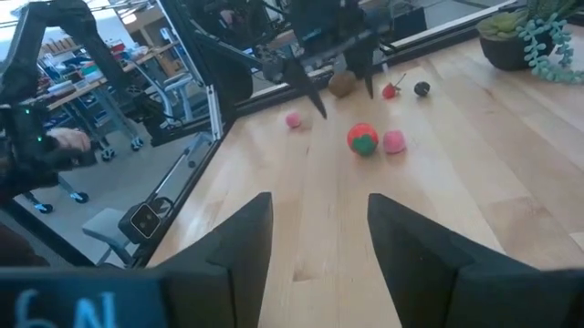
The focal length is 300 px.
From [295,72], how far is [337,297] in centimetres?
27.8

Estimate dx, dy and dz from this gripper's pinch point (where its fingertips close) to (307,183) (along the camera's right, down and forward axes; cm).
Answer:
(1.2, 1.1, 30.9)

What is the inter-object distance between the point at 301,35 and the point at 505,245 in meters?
0.31

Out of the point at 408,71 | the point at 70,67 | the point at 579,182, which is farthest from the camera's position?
the point at 70,67

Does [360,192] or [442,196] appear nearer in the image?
[442,196]

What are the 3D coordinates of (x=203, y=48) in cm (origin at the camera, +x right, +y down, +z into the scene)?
(-20.6, -26.8, 69.5)

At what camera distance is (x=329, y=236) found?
1.040 feet

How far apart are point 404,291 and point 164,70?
3.99m

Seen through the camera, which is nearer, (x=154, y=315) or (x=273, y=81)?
(x=154, y=315)

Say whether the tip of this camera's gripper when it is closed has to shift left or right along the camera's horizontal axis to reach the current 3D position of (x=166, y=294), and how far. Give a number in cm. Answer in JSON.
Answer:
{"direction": "left", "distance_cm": 2.6}

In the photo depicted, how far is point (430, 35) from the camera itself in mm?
685

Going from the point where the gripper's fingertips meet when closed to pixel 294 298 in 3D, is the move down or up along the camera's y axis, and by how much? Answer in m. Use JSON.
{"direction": "down", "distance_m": 0.106}

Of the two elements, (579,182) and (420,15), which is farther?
(420,15)

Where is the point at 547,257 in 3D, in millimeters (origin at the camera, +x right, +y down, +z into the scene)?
(189, 70, 216)

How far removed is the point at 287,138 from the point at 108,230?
42.2 centimetres

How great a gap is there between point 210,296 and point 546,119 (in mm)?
422

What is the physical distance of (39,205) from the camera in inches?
120.72

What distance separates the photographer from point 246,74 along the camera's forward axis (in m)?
0.79

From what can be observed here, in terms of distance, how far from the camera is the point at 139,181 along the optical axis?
2748 millimetres

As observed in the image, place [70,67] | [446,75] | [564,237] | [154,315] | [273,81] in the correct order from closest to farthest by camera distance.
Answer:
[154,315] < [564,237] < [273,81] < [446,75] < [70,67]

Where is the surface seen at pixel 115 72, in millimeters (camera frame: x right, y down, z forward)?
(-418, -215, 703)

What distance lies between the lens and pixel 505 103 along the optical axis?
1.277 ft

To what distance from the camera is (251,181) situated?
482mm

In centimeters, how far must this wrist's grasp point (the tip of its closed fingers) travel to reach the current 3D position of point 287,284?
20.4

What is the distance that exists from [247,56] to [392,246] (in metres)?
0.68

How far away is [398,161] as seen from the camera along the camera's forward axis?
377mm

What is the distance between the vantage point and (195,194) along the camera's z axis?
521mm
